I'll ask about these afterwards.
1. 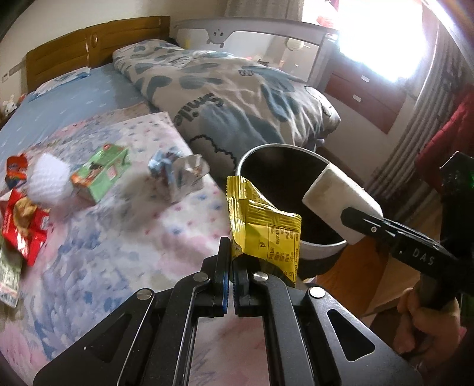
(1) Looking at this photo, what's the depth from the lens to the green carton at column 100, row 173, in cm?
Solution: 18.4 centimeters
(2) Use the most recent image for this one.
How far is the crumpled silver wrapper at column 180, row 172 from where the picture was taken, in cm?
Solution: 19.2 centimeters
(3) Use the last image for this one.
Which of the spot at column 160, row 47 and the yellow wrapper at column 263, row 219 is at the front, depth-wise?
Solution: the yellow wrapper at column 263, row 219
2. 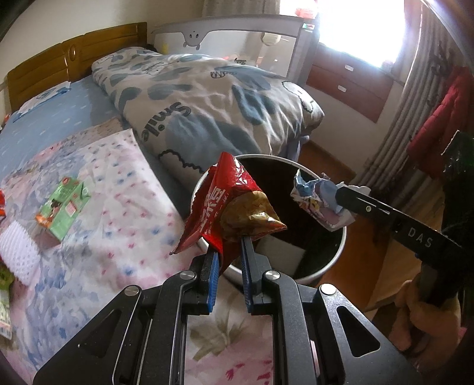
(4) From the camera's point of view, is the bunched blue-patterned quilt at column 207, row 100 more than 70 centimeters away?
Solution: nope
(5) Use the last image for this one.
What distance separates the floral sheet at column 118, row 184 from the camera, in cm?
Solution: 23.1 centimeters
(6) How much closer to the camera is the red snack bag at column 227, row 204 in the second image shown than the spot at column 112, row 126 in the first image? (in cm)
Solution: 20.0 centimeters
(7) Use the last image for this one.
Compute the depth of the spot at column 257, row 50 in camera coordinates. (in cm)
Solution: 69.0 centimeters
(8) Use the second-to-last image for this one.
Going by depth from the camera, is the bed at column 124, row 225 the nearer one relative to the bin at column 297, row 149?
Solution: yep
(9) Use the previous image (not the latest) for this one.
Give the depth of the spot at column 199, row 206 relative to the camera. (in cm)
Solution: 21.3 centimeters
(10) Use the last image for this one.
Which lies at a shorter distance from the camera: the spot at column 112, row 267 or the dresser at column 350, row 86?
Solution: the spot at column 112, row 267
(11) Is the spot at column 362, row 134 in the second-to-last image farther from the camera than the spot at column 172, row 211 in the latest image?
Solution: yep
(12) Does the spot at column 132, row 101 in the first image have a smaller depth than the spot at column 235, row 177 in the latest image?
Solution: nope
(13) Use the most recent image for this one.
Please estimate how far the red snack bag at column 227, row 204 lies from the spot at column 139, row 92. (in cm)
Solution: 58.2 centimeters
